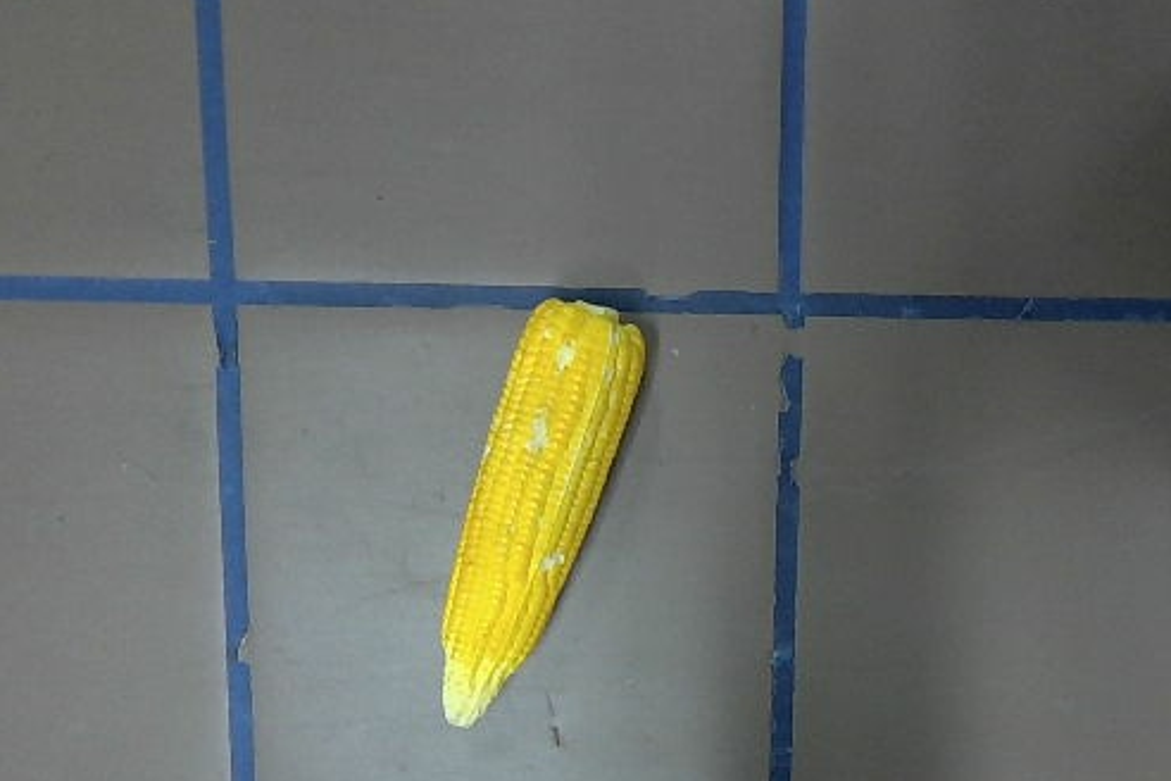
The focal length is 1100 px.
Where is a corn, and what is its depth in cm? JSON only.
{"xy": [577, 370], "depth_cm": 43.8}
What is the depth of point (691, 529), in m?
0.491
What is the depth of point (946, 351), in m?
0.486
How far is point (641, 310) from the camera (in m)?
0.475
